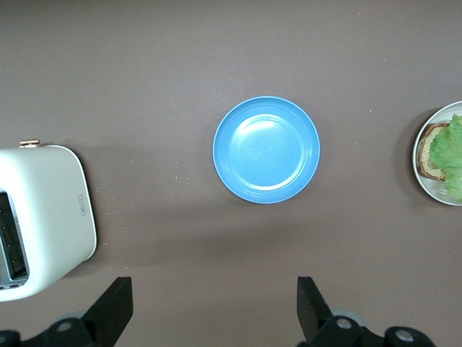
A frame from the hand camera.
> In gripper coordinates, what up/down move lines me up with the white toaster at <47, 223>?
1.2 inches down
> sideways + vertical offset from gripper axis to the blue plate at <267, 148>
2.9 inches right, 3.2 inches up
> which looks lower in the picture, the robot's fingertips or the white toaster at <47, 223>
the robot's fingertips
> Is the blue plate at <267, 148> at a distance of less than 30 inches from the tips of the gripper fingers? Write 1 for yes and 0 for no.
1
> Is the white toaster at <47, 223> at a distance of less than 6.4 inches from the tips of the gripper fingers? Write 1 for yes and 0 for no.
0
